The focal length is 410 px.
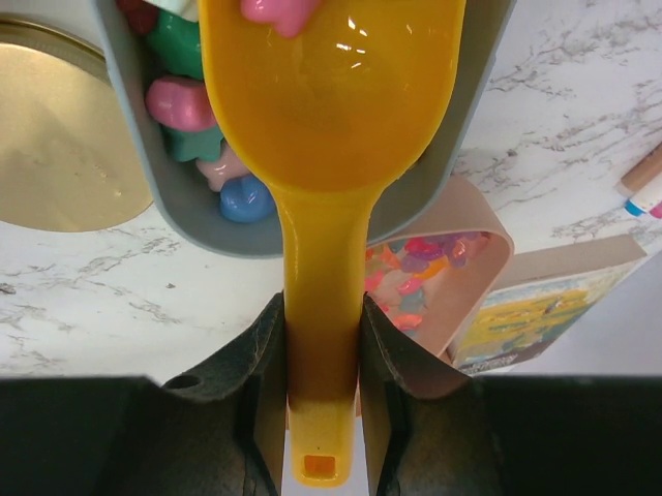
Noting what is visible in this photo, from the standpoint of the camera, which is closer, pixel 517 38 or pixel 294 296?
pixel 294 296

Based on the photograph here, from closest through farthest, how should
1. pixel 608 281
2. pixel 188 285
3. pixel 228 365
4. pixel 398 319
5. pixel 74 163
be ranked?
pixel 228 365, pixel 74 163, pixel 188 285, pixel 398 319, pixel 608 281

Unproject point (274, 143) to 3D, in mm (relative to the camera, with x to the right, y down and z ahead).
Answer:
(-13, -26, 99)

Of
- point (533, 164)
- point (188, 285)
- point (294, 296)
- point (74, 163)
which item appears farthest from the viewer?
point (188, 285)

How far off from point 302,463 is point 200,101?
0.393ft

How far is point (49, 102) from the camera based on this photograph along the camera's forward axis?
0.421 feet

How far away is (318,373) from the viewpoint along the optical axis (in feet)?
0.392

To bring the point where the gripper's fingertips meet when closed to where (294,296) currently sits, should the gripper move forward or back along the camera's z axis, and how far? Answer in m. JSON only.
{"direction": "back", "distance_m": 0.037}

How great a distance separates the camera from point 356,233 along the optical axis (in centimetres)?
10.5

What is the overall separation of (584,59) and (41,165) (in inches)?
8.73

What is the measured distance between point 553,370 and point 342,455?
440mm

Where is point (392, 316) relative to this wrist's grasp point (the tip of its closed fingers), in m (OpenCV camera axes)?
(0.047, 0.028, 0.141)

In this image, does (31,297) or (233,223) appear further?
(31,297)

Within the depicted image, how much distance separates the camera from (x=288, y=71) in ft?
0.330

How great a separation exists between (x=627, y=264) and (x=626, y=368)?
15.3 centimetres

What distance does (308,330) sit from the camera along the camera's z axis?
115 millimetres

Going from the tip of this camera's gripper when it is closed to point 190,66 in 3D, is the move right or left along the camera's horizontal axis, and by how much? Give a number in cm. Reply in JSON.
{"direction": "left", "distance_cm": 4.0}

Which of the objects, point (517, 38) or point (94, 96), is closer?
point (94, 96)

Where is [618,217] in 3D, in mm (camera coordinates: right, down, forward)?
(206, -23, 285)

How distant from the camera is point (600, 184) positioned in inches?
9.77

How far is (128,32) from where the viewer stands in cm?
11.0

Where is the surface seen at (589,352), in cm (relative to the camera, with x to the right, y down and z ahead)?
(27.7, 11.1, 42.7)

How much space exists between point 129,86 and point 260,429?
96 mm

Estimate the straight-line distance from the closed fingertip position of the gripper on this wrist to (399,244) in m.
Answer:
0.076

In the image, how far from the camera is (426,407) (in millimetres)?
43

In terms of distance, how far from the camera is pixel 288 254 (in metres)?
0.108
